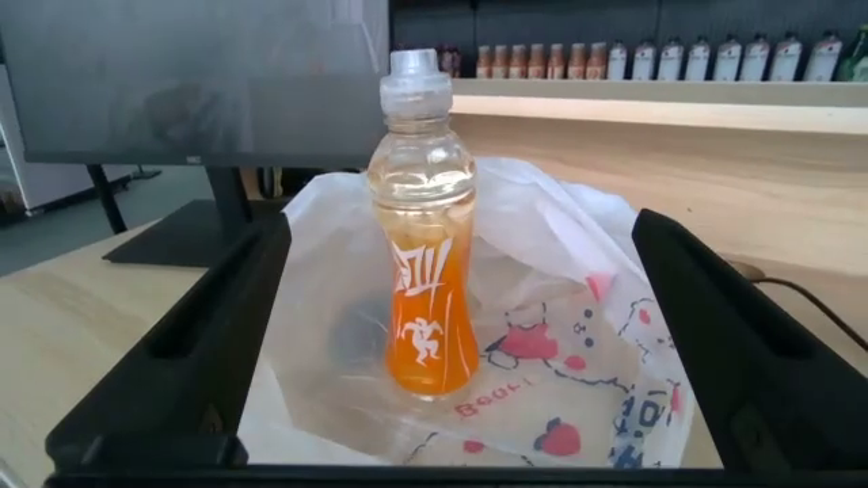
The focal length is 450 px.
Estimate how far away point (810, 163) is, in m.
0.41
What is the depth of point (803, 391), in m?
0.07
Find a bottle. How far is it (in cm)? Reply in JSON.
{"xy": [423, 167], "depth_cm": 23.6}
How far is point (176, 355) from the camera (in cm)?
7.8
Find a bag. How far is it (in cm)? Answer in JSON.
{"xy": [577, 397], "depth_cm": 31.1}
